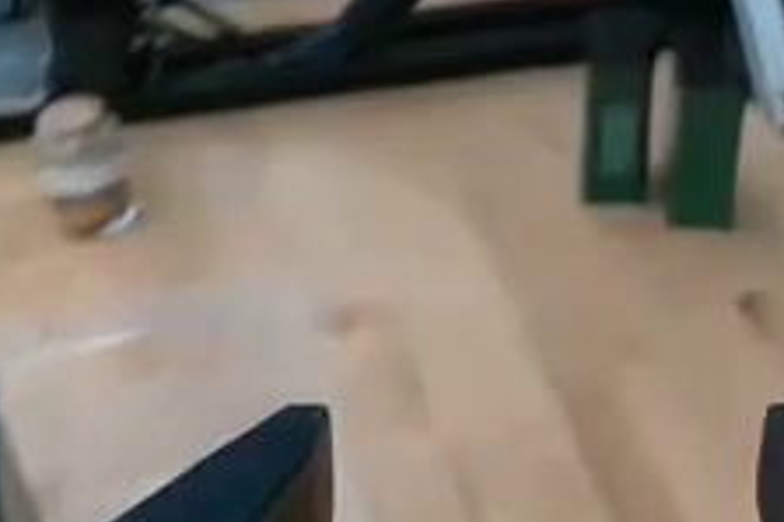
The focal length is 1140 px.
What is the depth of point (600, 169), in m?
0.556
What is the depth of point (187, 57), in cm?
68.7
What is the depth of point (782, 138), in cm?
61.2
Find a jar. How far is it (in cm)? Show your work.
Position in the image: (75, 127)
Edges: (68, 96), (96, 237)
Span in the image = √((96 − 68)² + (237 − 96)²) = 144 px
Real span ≈ 6.9 cm
Depth = focal length × real span / span in the image = 1140 × 6.9 / 144 = 54.6 cm
